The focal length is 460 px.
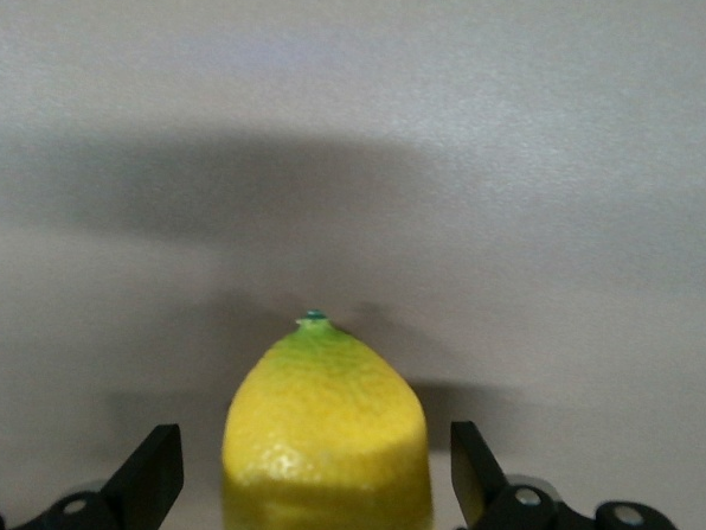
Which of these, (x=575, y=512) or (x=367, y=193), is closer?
(x=575, y=512)

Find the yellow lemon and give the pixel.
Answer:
[323,439]

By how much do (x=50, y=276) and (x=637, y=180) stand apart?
193mm

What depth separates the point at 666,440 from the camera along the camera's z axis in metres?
0.162

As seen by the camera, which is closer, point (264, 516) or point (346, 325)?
point (264, 516)

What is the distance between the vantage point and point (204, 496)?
0.557 ft

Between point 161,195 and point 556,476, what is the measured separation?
16.8cm

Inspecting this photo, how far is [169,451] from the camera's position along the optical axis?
139mm

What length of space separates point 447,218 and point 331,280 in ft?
0.139

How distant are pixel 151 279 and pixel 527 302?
0.411 ft

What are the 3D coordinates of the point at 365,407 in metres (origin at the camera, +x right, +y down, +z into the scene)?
(0.003, 0.037, 0.119)

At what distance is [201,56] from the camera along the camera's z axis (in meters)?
0.136

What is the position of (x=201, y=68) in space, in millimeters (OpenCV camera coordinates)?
(-46, -60, 137)

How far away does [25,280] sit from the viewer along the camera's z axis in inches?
6.01

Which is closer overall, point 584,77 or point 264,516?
point 264,516

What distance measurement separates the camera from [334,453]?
112mm

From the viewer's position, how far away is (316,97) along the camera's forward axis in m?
0.138

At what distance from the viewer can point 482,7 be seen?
0.132 m
